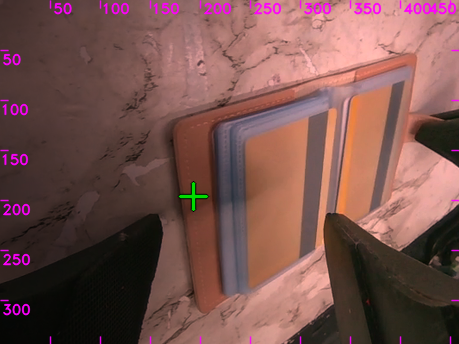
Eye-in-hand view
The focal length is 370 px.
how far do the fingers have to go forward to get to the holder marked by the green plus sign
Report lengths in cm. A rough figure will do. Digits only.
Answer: 1
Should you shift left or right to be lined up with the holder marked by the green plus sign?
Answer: left
